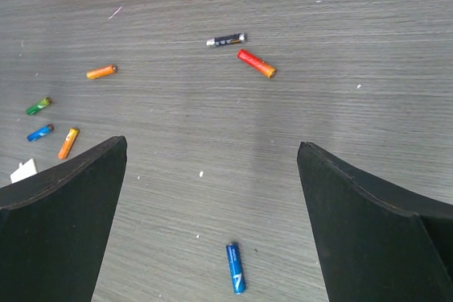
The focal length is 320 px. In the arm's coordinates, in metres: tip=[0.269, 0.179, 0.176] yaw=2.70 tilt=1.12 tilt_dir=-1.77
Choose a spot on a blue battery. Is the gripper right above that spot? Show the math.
Blue battery: at (232, 249)
Where the gripper would land: (291, 157)
Gap right in the image ~ -0.056 m
Gap up in the image ~ -0.084 m
Image right, in the arm's axes = (cos(yaw), sin(yaw)) = (cos(2.70), sin(2.70)) = (-0.904, 0.427)
Image up, in the arm's axes = (-sin(yaw), cos(yaw)) = (-0.427, -0.904)
Move = gap right * image right + gap up * image up = -0.056 * (-0.904, 0.427) + (-0.084) * (-0.427, -0.904) = (0.086, 0.052) m
Target = tip + move = (0.269, 0.179) + (0.086, 0.052) = (0.355, 0.231) m
Distance to move = sqrt(0.086**2 + 0.052**2) = 0.100 m
Lined up (within 0.02 m)? 0.100 >= 0.02, so no
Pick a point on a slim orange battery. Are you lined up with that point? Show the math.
Slim orange battery: at (246, 56)
Where the gripper would land: (291, 157)
Gap right in the image ~ -0.038 m
Gap up in the image ~ 0.098 m
Image right, in the arm's axes = (cos(yaw), sin(yaw)) = (cos(2.70), sin(2.70)) = (-0.904, 0.427)
Image up, in the arm's axes = (-sin(yaw), cos(yaw)) = (-0.427, -0.904)
Move = gap right * image right + gap up * image up = -0.038 * (-0.904, 0.427) + 0.098 * (-0.427, -0.904) = (-0.007, -0.105) m
Target = tip + move = (0.269, 0.179) + (-0.007, -0.105) = (0.262, 0.074) m
Distance to move = sqrt((-0.007)**2 + (-0.105)**2) = 0.105 m
Lined up (within 0.02 m)? 0.105 >= 0.02, so no
